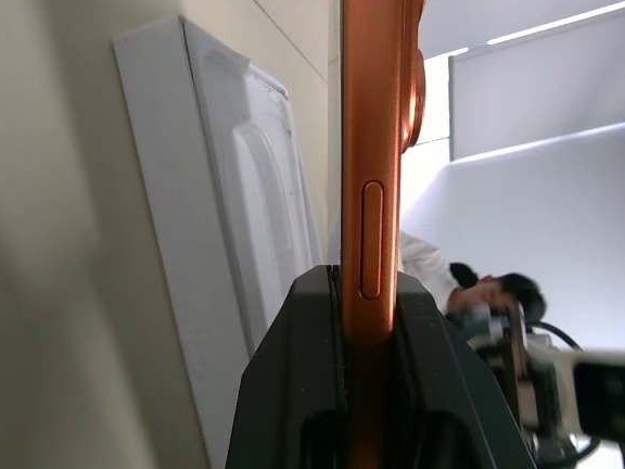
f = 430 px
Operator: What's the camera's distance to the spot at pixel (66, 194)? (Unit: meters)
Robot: 0.101 meters, roughly.
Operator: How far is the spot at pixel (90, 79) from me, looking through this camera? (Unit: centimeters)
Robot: About 11.7 centimeters.
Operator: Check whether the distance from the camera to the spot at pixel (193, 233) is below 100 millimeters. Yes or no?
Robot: No
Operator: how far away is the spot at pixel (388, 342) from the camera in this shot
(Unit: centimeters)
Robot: About 6.9 centimeters.
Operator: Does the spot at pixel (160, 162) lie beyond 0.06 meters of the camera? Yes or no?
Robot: Yes
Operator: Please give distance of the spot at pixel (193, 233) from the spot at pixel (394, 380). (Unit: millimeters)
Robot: Roughly 90 millimeters.
